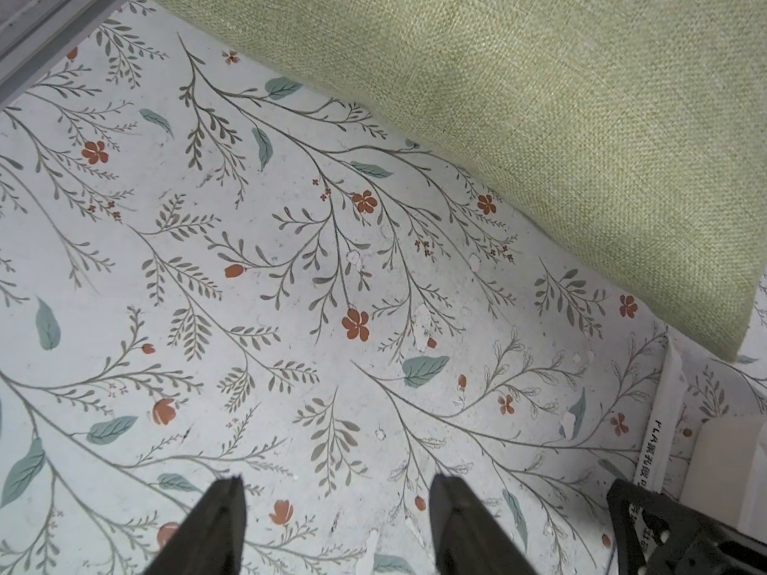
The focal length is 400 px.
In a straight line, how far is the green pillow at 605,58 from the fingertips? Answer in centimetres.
17.4 centimetres
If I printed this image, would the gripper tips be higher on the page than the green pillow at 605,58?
no
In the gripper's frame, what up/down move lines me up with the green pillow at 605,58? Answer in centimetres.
up 8.7 centimetres
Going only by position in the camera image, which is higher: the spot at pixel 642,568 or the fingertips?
the fingertips
